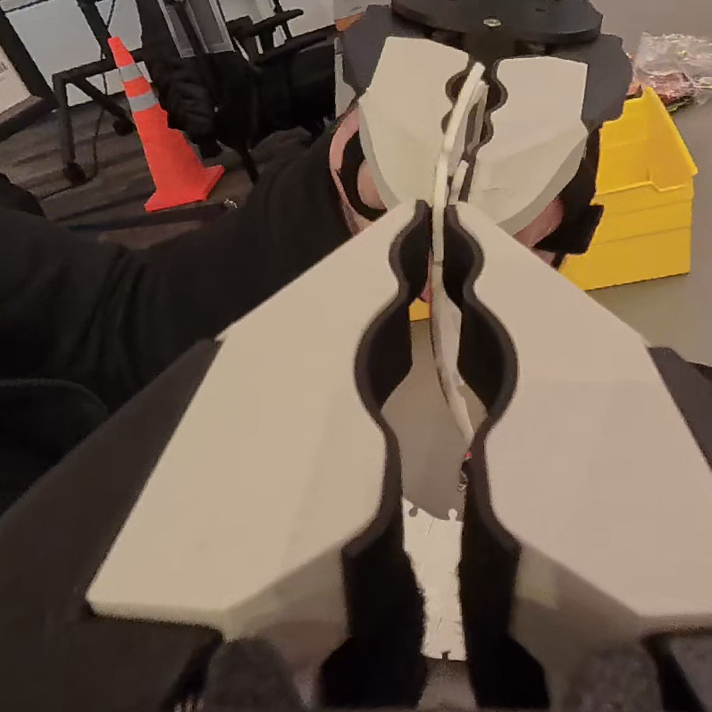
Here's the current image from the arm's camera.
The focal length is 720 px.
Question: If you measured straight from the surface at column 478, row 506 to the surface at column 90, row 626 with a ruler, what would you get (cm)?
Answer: 3.7 centimeters

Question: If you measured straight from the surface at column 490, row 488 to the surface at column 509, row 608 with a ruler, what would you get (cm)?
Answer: 1.2 centimeters

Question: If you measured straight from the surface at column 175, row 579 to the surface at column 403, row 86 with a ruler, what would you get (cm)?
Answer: 15.6 centimeters

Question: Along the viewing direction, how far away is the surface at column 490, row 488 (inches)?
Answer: 3.0 inches

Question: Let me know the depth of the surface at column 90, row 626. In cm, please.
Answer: 6.8 centimeters

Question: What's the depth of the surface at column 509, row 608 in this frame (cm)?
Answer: 7.5 centimeters

